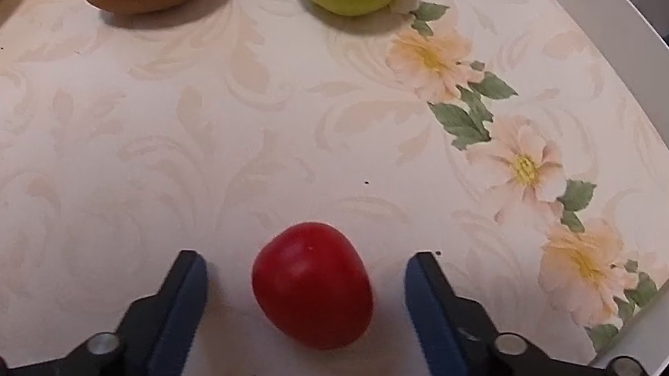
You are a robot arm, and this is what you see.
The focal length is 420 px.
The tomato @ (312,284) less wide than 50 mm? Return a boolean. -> true
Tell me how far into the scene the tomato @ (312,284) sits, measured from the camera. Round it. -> roughly 4 in
